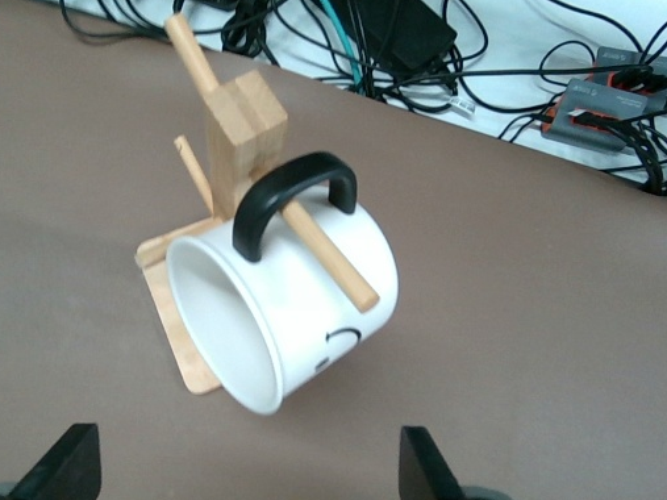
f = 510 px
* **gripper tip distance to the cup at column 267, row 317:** 0.061 m.
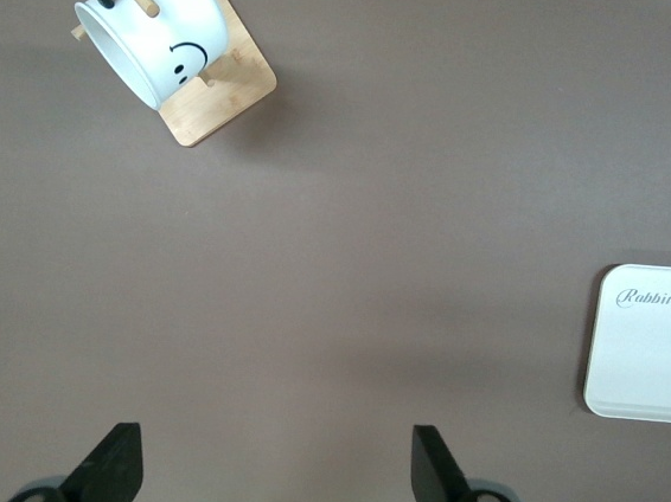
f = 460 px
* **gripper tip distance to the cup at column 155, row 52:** 0.315 m.
